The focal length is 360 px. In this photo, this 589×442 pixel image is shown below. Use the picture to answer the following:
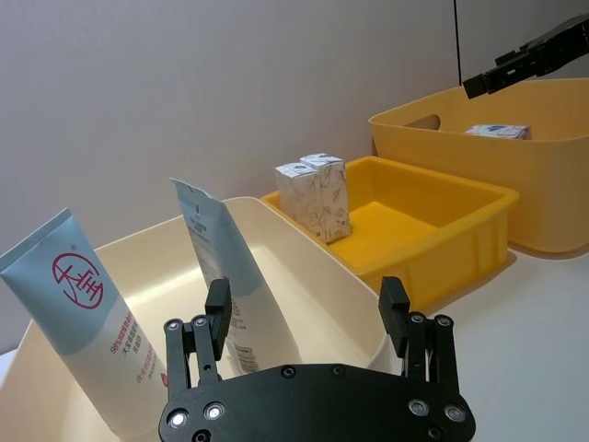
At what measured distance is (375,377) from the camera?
0.393ft

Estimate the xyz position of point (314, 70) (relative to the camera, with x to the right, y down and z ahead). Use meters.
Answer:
(0.027, -0.200, 0.475)

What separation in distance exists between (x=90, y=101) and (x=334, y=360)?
0.365 m

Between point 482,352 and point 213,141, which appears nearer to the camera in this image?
point 482,352

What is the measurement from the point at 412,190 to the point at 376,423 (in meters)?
0.372

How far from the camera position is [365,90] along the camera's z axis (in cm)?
51.2

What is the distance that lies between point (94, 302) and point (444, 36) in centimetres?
57.1

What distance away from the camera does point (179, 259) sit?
0.470 meters

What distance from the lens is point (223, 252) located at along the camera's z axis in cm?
19.8

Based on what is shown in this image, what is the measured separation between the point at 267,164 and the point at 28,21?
28.8cm

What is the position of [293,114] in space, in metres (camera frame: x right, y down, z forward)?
(-0.001, -0.144, 0.482)

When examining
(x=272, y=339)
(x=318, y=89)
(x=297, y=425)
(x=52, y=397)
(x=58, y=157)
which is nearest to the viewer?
(x=297, y=425)

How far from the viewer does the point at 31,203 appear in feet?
1.303

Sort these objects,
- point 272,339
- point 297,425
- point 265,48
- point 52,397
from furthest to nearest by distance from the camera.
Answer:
point 265,48 > point 52,397 > point 272,339 > point 297,425

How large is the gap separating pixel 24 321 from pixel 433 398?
48.1cm

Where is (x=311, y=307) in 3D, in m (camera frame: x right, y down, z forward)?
(0.017, 0.081, 0.350)

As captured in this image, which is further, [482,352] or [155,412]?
[482,352]

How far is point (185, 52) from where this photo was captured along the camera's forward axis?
0.412 metres

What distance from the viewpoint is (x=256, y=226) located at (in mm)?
464

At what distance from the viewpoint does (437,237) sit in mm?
287

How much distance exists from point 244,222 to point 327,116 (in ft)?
0.609

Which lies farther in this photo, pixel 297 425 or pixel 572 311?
pixel 572 311

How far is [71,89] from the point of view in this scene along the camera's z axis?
1.250ft
